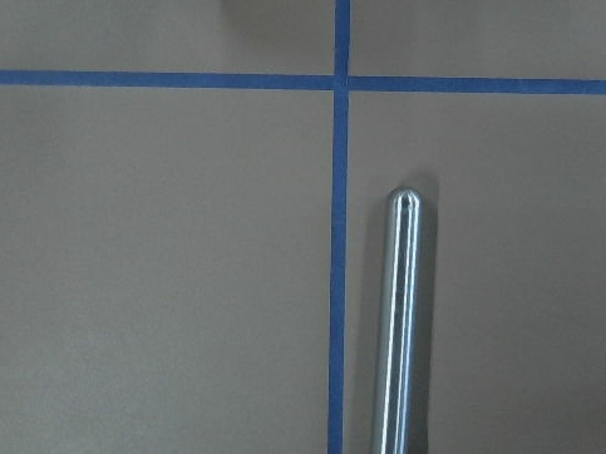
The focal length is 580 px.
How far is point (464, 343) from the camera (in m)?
0.39
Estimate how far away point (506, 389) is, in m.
0.39
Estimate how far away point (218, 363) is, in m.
0.39
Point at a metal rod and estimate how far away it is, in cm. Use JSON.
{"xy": [402, 248], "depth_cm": 37.0}
